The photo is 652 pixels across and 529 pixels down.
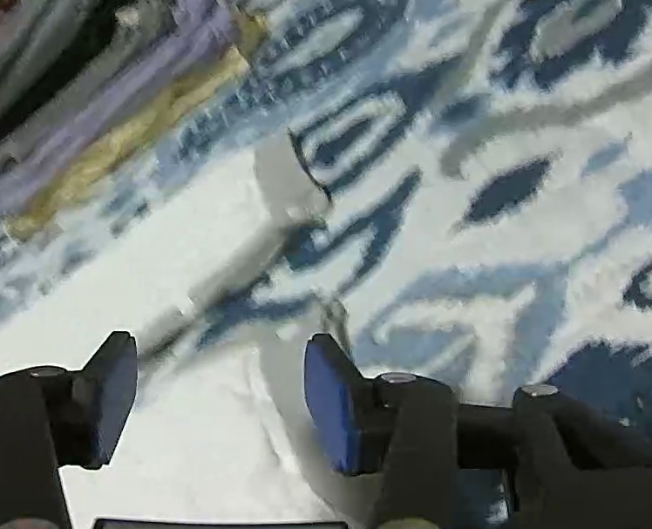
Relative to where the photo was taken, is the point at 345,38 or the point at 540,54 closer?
the point at 540,54

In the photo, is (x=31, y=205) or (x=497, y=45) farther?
(x=31, y=205)

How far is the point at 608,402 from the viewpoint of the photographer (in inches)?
6.28

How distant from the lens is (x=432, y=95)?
311 millimetres

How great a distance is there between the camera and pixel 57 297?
0.39 meters

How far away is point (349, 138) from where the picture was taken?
1.087 ft

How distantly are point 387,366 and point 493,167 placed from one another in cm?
9.0

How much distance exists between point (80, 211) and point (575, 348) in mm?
432

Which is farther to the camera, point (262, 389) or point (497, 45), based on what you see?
point (497, 45)

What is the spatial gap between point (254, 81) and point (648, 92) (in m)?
0.32

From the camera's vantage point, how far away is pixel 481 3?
0.34 metres

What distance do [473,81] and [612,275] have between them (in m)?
0.15

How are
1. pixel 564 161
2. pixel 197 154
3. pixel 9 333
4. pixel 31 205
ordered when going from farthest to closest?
pixel 31 205
pixel 197 154
pixel 9 333
pixel 564 161

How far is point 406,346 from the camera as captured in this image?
0.714 ft

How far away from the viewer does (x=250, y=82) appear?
472 millimetres

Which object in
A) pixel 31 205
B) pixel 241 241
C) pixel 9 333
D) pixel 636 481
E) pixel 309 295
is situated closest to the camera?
pixel 636 481

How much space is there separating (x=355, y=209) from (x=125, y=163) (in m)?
0.30

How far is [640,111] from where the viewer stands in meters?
0.22

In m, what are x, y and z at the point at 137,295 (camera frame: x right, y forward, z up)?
(-0.097, 0.328, -0.017)

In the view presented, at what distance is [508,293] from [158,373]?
0.537 ft

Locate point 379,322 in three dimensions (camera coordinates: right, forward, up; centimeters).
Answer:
(1.9, 23.2, -2.1)

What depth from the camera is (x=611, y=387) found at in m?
0.16

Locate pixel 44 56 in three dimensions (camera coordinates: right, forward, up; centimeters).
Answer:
(-23.1, 48.3, 17.2)
